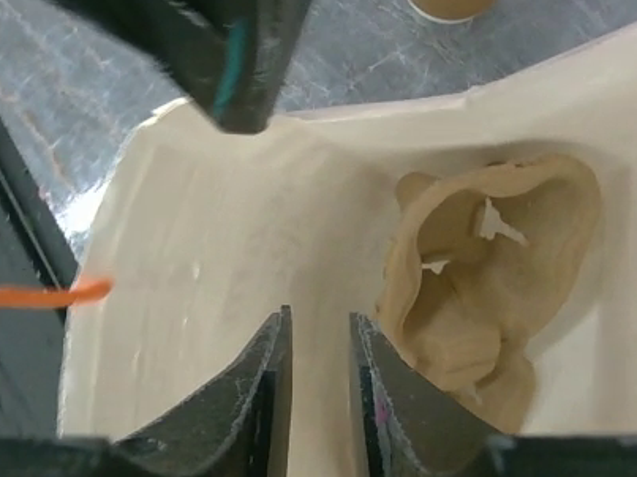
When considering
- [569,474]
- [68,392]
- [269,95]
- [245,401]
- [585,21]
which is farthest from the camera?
[585,21]

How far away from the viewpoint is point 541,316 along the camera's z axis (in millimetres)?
295

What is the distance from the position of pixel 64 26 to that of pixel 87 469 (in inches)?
16.81

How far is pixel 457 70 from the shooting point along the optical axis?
15.48 inches

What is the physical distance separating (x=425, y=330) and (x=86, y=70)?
27.6 centimetres

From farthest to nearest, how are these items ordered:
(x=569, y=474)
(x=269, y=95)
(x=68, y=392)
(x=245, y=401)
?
(x=68, y=392), (x=269, y=95), (x=245, y=401), (x=569, y=474)

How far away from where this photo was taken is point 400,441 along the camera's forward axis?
0.253 ft

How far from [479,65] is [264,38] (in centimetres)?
31.8

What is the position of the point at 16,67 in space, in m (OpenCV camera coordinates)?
(-0.198, -0.112, 0.407)

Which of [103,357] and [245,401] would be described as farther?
[103,357]

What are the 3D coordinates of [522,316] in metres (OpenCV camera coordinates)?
(0.099, 0.038, 0.298)

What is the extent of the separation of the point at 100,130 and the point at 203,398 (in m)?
0.345

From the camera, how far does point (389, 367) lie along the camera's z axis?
0.108 m

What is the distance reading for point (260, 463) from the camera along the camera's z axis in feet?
0.339

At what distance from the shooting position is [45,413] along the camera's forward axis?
39.1cm

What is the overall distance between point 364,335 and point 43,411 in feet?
1.096

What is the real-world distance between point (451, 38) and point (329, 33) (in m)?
0.078

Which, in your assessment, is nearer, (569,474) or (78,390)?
(569,474)

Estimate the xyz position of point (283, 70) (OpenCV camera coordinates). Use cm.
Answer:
(-0.7, -3.2, 11.8)

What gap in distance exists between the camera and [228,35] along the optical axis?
0.108 meters

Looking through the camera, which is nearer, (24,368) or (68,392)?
(68,392)

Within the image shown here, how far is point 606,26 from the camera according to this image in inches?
15.37

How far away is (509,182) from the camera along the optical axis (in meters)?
0.255
